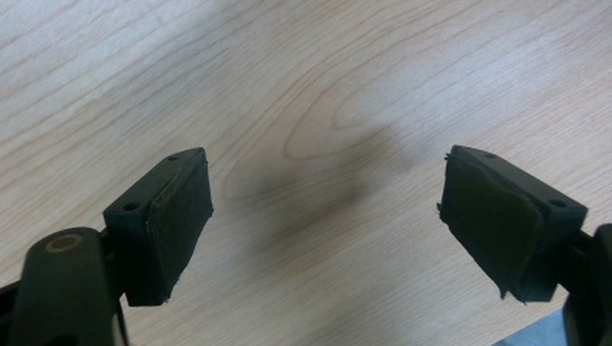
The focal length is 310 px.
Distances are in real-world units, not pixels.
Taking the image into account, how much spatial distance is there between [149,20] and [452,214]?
12.1 cm

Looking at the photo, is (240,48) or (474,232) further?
(240,48)

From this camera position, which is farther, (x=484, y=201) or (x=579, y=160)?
(x=579, y=160)

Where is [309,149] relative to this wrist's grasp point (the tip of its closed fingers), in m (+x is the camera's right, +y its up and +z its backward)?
(-0.003, 0.005, -0.014)

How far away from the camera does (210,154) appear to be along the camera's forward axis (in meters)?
0.12

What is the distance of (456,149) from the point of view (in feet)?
0.32

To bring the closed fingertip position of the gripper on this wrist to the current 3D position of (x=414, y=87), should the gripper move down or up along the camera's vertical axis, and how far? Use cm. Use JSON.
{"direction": "up", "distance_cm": 2.8}

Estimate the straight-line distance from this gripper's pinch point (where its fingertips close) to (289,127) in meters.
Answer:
0.02

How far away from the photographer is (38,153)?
11.7cm

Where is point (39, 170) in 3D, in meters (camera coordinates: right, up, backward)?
(-0.102, 0.001, -0.119)

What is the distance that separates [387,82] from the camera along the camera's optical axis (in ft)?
0.39

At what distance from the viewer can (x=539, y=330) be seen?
14.8cm

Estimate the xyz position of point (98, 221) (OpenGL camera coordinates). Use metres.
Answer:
(-0.083, -0.019, -0.125)

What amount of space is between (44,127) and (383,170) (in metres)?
0.13

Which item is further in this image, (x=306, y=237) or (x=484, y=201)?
(x=306, y=237)

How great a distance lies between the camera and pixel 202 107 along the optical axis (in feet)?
0.38

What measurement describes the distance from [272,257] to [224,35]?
0.09 m

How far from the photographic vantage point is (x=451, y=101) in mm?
120

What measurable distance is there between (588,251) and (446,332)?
0.330 feet

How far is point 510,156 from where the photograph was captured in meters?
0.13

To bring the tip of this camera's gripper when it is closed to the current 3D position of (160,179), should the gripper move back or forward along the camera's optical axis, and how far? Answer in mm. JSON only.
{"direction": "back", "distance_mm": 27}

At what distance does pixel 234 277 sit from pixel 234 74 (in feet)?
0.27

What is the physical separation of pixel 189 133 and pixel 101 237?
0.186 ft

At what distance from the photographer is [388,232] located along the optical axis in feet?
0.43

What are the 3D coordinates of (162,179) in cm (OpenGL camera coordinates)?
(-3.7, -0.2, -8.1)
